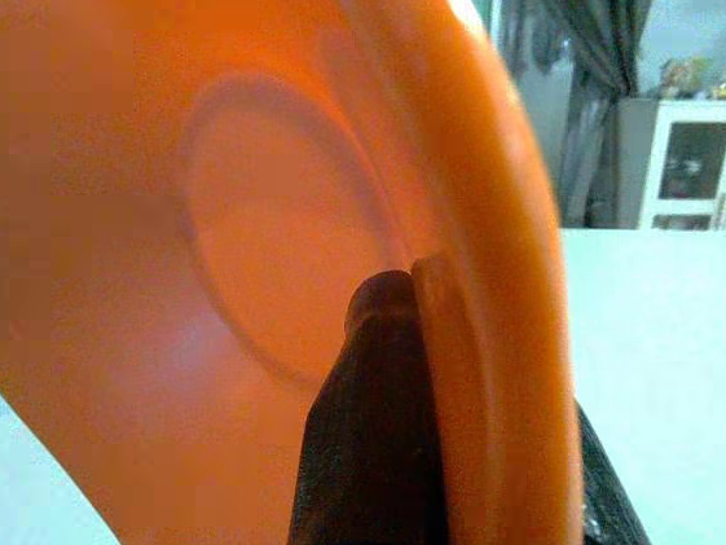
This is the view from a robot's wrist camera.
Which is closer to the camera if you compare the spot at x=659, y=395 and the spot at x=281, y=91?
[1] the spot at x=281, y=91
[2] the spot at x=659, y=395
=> [1]
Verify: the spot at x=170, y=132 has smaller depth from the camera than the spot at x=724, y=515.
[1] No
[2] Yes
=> [2]
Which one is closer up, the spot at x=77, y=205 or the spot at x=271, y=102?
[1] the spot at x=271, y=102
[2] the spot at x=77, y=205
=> [1]
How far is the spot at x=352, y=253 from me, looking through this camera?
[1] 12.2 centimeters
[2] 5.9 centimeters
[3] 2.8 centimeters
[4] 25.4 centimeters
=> [1]
